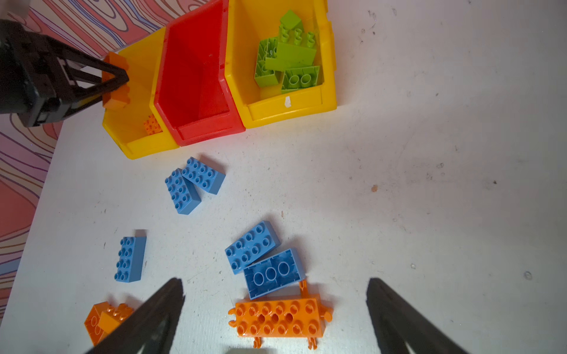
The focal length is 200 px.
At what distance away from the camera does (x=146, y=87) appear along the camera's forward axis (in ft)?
1.302

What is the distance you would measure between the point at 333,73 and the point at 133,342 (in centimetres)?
24.3

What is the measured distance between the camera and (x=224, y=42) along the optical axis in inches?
10.19

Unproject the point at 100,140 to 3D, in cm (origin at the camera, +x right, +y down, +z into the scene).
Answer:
(-40.6, -7.9, 46.2)

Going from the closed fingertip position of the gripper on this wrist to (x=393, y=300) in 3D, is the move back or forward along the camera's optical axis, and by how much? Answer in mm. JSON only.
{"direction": "back", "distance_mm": 17}

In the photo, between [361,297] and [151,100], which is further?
[151,100]

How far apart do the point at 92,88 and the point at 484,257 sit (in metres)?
0.461

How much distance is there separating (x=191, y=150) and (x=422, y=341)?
0.353 meters

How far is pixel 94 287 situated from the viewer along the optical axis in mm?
348

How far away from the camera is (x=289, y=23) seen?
284 millimetres

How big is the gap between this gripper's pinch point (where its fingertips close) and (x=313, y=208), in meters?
0.154

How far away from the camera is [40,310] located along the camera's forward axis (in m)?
0.385

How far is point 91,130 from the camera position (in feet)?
1.607

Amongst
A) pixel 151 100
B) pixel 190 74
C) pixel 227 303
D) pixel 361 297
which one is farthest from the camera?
pixel 190 74

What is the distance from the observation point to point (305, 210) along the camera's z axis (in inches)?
9.65

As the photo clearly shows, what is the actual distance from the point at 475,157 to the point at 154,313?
0.918 ft

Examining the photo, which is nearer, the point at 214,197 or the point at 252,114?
the point at 252,114

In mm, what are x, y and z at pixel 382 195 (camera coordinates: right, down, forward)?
(118, 19, 218)

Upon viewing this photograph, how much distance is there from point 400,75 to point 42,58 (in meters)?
0.407

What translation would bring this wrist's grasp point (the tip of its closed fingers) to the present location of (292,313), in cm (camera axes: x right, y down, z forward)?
(1.7, 7.9, 10.6)

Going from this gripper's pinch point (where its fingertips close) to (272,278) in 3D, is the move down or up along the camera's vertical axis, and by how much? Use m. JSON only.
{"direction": "down", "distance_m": 0.055}

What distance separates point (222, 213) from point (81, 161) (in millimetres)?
433

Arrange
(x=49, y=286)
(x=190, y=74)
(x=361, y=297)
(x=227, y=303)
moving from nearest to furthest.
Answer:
1. (x=361, y=297)
2. (x=227, y=303)
3. (x=190, y=74)
4. (x=49, y=286)

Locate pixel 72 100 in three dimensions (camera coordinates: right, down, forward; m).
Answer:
(-0.233, -0.082, 0.228)

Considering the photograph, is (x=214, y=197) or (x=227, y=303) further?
(x=214, y=197)

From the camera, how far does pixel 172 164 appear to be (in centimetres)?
35.2

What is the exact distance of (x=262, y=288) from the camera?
8.96 inches
